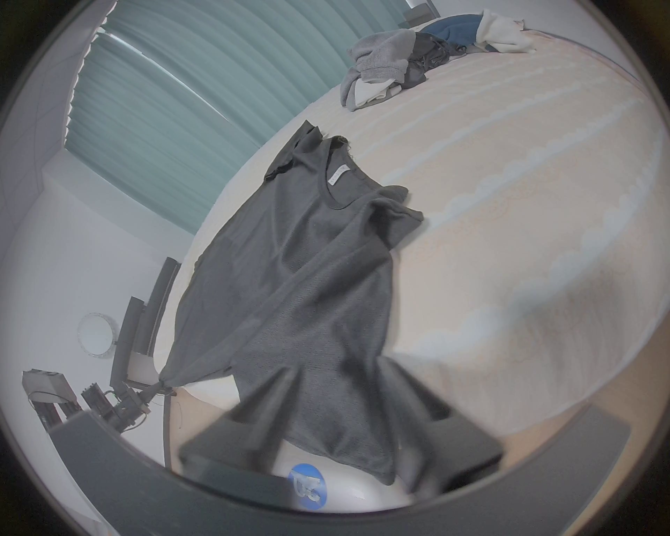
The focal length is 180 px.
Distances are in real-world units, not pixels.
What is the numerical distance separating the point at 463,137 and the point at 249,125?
69.31 inches

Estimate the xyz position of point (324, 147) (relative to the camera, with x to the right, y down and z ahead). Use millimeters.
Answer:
(-16, -194, 260)

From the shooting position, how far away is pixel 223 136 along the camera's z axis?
1.260 m

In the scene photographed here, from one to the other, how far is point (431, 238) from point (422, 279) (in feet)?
0.100

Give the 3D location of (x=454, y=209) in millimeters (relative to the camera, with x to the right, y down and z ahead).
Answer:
(86, -41, 111)

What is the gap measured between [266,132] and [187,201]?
136.8 centimetres

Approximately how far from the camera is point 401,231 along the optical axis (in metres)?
0.133

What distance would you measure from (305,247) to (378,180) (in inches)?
4.08

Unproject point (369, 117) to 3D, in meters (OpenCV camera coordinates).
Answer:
(0.063, -0.268, 0.263)

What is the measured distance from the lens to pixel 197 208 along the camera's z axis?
6.217 feet

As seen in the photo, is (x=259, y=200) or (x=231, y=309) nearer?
(x=231, y=309)

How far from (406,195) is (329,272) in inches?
3.63

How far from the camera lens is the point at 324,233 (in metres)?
0.181

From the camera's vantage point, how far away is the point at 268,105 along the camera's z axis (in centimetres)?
109.9

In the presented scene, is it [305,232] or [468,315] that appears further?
[305,232]

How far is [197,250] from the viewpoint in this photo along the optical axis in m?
0.707

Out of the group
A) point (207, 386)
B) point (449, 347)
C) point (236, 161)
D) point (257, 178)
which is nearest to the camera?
point (449, 347)

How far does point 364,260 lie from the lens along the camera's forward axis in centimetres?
13.8

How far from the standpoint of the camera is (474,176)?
4.31 inches

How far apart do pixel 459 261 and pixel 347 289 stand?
0.270 ft

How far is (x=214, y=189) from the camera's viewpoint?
1723 mm

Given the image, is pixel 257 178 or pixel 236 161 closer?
pixel 257 178

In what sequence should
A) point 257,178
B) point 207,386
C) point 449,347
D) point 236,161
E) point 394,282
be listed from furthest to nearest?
point 236,161 → point 257,178 → point 207,386 → point 394,282 → point 449,347
